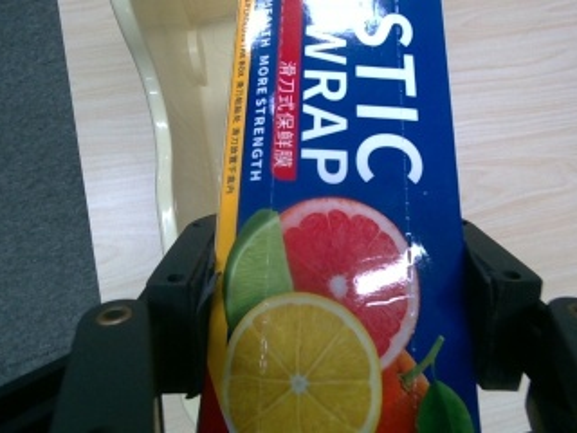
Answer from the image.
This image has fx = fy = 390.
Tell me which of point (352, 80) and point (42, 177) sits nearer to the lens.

point (352, 80)

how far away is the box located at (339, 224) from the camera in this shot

roughly 8 cm

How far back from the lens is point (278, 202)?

roughly 9 cm

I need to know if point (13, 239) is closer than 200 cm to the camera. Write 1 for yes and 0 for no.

1

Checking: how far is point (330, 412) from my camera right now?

roughly 7 cm

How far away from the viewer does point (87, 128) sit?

roughly 38 cm

